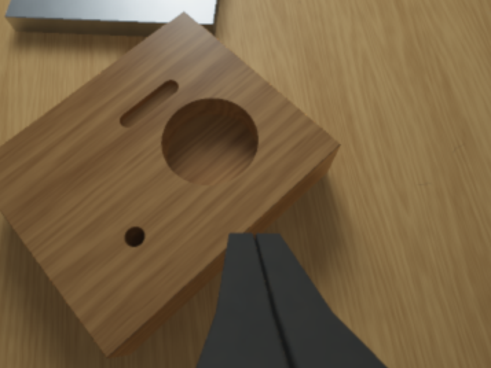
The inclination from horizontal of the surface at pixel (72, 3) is 0 degrees.
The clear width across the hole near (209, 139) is 5 cm.
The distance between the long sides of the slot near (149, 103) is 1 cm.
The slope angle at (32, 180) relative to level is 0 degrees.
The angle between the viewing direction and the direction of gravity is 21 degrees.
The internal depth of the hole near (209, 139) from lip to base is 2 cm.
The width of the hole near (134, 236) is 1 cm.
